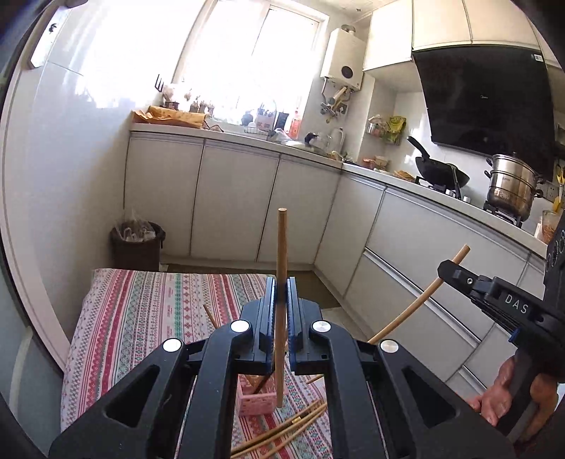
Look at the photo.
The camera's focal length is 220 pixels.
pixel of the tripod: Not in frame
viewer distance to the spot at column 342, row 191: 125 centimeters
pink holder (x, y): column 256, row 401
